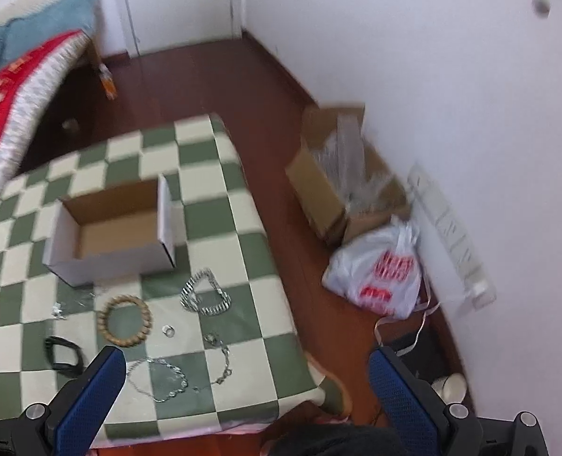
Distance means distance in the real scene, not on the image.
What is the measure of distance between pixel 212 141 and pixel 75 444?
55.8cm

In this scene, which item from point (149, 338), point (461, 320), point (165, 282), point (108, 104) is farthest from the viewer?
point (108, 104)

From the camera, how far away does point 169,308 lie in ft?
1.159

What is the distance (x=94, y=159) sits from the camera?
1.663 feet

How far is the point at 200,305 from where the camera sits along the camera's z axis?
361mm

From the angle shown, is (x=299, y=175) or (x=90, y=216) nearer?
(x=90, y=216)

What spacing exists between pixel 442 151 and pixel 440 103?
0.432 feet

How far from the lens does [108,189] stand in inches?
14.86

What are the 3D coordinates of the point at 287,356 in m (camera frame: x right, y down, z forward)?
(0.011, 0.158, 0.336)

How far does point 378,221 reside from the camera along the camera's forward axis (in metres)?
0.808

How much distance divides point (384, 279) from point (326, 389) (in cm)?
43.7

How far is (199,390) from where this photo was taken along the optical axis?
11.74 inches

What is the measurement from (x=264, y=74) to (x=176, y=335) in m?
1.720

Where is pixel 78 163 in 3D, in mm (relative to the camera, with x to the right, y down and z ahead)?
(-423, -154, 499)

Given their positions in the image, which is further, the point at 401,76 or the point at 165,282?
the point at 401,76

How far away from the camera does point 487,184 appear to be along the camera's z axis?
559 millimetres

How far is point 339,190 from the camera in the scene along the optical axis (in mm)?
980

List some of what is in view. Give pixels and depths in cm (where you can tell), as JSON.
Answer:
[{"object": "wooden bead bracelet", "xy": [125, 320]}, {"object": "plastic bag", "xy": [378, 271], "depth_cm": 73.4}, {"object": "small checkered table", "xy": [249, 210], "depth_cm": 45.8}, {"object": "open cardboard box", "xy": [113, 238], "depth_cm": 40.4}, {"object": "silver chain necklace", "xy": [160, 381]}, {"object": "black watch", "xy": [62, 354], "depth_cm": 29.1}]
